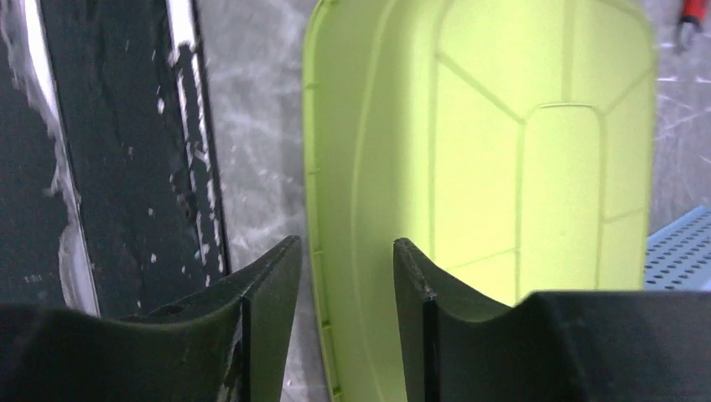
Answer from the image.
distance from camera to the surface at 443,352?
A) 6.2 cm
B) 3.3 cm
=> A)
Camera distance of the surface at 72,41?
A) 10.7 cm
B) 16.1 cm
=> B)
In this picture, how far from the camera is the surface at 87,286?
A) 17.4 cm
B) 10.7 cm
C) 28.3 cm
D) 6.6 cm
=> A)
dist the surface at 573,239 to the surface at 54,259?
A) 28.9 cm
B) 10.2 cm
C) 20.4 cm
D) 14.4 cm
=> A)
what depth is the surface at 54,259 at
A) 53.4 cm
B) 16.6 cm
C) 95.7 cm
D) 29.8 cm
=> B)
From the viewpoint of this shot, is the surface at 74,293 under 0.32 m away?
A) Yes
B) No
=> A)
